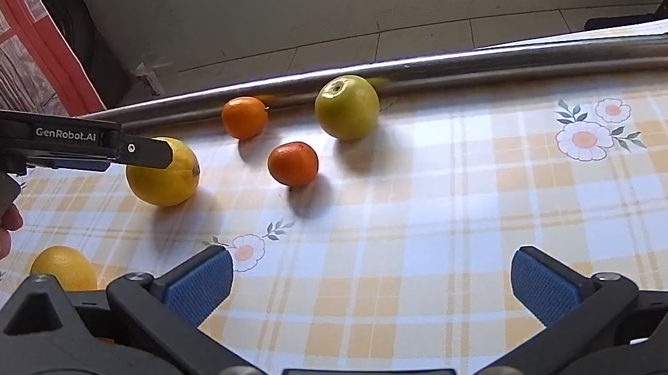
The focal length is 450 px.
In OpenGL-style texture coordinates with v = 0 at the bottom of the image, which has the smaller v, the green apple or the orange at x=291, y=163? the orange
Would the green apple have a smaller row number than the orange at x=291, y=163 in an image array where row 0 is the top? yes
